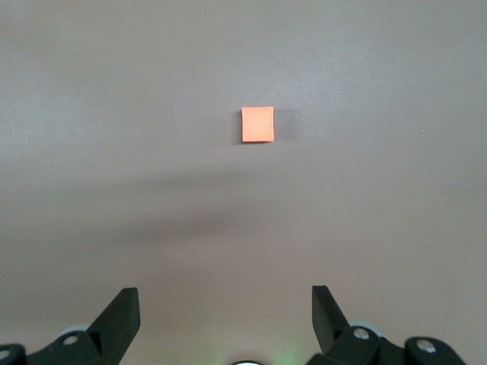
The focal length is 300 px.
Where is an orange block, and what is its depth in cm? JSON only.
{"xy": [257, 118], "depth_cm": 56.4}
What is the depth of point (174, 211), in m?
0.637
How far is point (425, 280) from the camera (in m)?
0.652
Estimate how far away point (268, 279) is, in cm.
66.1
